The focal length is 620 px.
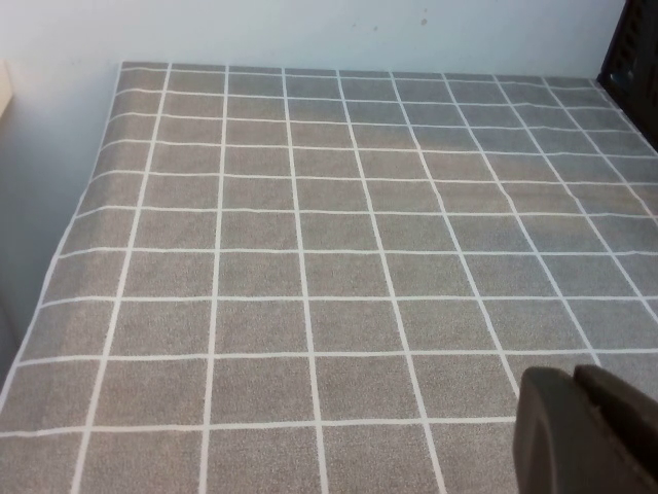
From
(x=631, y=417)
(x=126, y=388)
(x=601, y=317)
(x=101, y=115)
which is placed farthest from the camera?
(x=101, y=115)

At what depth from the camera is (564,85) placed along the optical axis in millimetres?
591

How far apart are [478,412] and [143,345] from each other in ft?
0.545

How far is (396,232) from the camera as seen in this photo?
0.397m

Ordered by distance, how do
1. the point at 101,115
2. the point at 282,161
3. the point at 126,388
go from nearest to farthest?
the point at 126,388 → the point at 282,161 → the point at 101,115

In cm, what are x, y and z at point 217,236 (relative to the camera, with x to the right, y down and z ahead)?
(-6.6, -1.2, 37.9)

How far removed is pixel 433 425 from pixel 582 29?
45.0 centimetres

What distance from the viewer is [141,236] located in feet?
1.221

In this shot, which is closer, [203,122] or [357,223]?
[357,223]

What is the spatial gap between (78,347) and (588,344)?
263mm

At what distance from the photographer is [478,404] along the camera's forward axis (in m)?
0.300

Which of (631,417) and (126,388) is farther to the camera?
(126,388)

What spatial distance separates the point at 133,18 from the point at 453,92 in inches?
11.19

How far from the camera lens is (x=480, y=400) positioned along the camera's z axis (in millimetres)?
301

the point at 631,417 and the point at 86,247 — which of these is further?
the point at 86,247

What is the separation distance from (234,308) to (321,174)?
0.146 meters

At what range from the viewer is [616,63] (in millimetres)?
581

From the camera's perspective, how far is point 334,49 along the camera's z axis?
56.4 cm

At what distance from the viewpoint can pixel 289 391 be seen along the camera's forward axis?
29.6cm

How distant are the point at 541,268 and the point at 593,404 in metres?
0.302

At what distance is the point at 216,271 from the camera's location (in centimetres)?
35.5

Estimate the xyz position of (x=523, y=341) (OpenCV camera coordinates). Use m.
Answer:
(0.106, 0.046, 0.333)

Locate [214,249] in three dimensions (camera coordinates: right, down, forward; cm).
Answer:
(-6.6, -0.3, 36.9)
